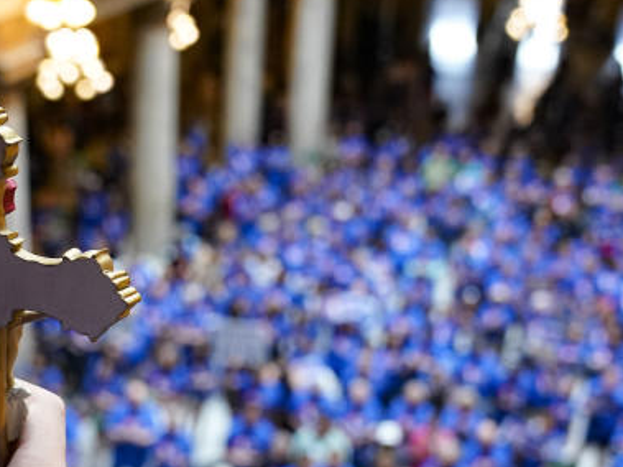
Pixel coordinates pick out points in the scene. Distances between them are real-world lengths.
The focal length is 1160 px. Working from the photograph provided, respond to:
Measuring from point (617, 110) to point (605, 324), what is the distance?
1003cm

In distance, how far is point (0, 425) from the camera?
173 centimetres

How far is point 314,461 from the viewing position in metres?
10.1

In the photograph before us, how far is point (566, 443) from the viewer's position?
37.7 ft

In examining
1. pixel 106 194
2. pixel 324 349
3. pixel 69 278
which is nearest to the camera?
pixel 69 278

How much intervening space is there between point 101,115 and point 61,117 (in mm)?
1404

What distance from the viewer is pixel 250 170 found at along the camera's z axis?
1748 centimetres

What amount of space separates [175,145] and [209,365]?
5273mm

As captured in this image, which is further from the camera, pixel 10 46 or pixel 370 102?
pixel 370 102

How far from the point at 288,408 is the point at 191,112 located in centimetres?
1319

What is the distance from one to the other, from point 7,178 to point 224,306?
37.1 ft

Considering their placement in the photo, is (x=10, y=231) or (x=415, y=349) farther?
(x=415, y=349)

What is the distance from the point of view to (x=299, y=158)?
65.3 ft

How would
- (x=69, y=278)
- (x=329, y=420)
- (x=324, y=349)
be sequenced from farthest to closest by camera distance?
(x=324, y=349), (x=329, y=420), (x=69, y=278)

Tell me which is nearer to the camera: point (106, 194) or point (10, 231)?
point (10, 231)

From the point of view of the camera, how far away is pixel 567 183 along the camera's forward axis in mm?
17537

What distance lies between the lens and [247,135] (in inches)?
770

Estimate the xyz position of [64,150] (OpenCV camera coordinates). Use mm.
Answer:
(-3770, -1272, 17471)

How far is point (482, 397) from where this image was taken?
38.7 feet

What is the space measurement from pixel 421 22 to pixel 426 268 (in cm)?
1622

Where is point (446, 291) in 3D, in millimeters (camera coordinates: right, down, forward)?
(1664, 738, 14686)

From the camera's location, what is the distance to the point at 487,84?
28.5m

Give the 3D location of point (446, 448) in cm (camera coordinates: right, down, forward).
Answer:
(116, 186, 1011)
